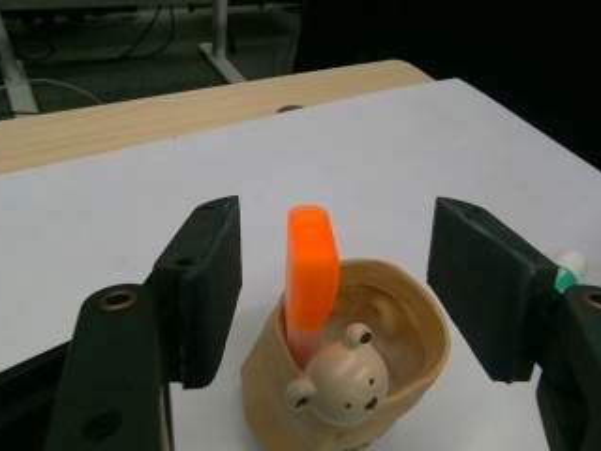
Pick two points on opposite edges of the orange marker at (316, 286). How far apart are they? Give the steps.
Physical size ≈ 1.7 cm
Edge pixels: (286, 285), (339, 287)
Size in pixels = √((339 − 286)² + (287 − 285)²) = 53 px
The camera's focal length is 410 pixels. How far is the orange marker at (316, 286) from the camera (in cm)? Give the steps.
Depth = focal length × physical size / size in pixels = 410 × 1.7 / 53 = 13.2 cm
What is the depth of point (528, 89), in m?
0.813
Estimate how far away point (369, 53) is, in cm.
125.6
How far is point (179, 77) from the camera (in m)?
1.588
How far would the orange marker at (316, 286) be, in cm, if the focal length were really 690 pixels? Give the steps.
Depth = focal length × physical size / size in pixels = 690 × 1.7 / 53 = 22.1 cm
